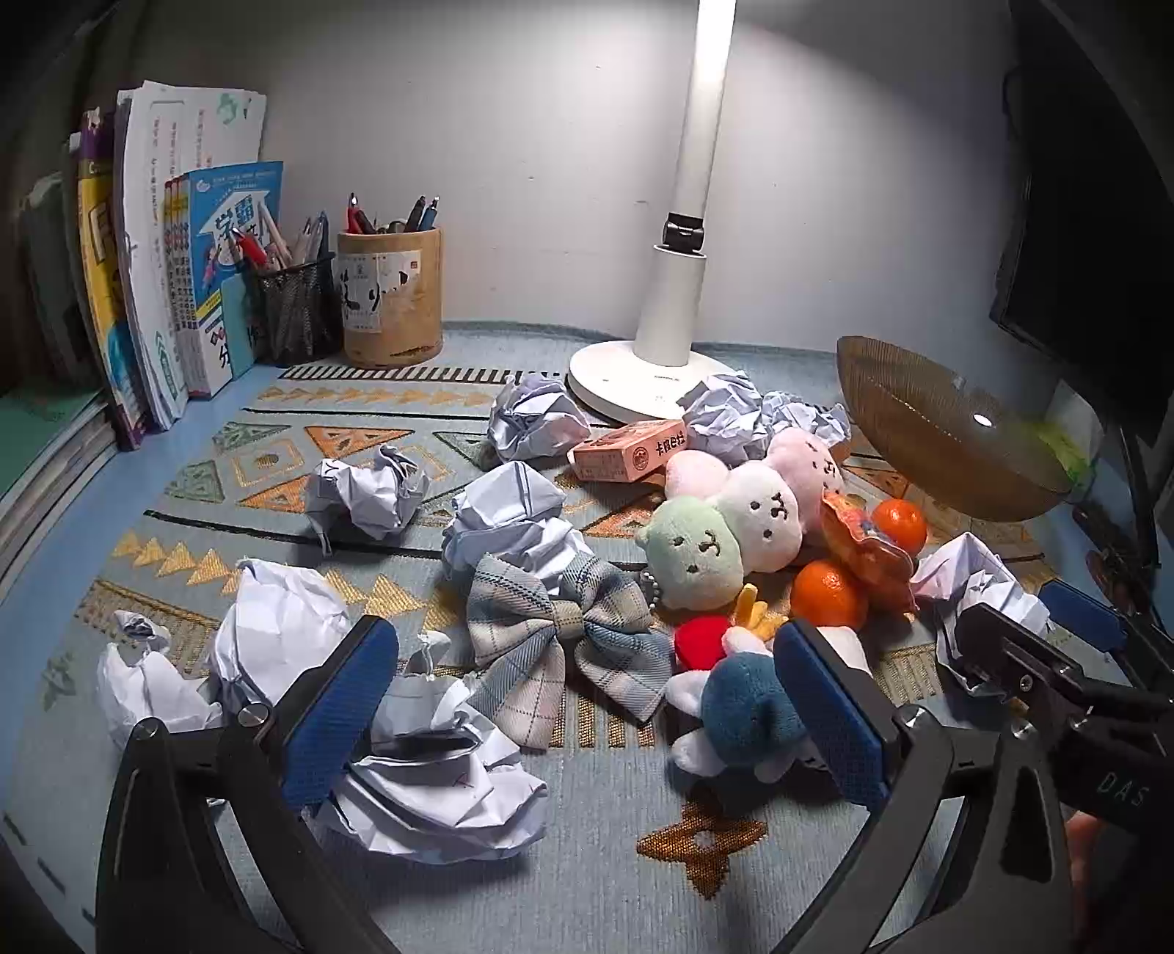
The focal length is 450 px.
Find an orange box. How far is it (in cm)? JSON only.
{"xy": [637, 448], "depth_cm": 23.2}
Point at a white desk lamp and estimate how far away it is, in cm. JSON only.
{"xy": [637, 379], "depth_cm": 34.7}
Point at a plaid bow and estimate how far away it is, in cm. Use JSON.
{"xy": [519, 630], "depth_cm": 14.9}
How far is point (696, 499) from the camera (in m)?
0.193
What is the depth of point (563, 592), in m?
0.161
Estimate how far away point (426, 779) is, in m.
0.087
